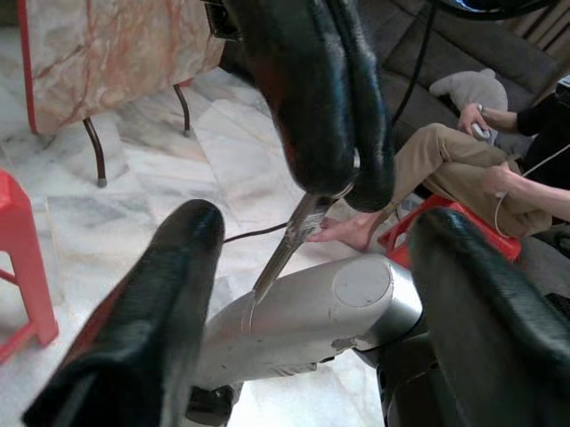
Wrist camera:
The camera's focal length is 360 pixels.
Q1. Roughly how far is the thin metal key seen at [289, 245] from the person seen at [463, 168] in the actual scene (centimetres)? Number only.
A1. 119.1

Q2. Is the separation between the thin metal key seen at [289, 245] and the camera under 5 cm? Answer yes or no.
A2. No

Q3. The spot at pixel [551, 318] — depth (centimetres)? Number only.
A3. 6.0

Q4. how far away is the person seen at [463, 168] from the camera in this shot
(in centimetres) Number only.
A4. 116.0

Q5. Next, the distance between the spot at pixel [551, 318] and the spot at pixel [381, 108]. (in centimetres) Number only.
A5. 5.5

